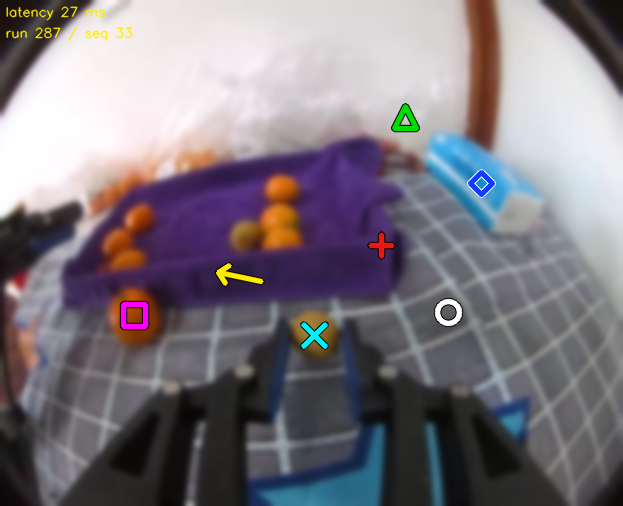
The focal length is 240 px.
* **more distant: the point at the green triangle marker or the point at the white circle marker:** The point at the green triangle marker
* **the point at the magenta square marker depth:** 12.8 centimetres
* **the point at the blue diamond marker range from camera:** 19.8 centimetres
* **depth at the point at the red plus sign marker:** 15.3 centimetres
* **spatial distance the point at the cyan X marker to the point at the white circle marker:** 9.2 centimetres
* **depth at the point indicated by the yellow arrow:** 15.2 centimetres
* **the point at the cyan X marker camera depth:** 10.9 centimetres
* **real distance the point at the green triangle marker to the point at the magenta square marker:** 46.0 centimetres
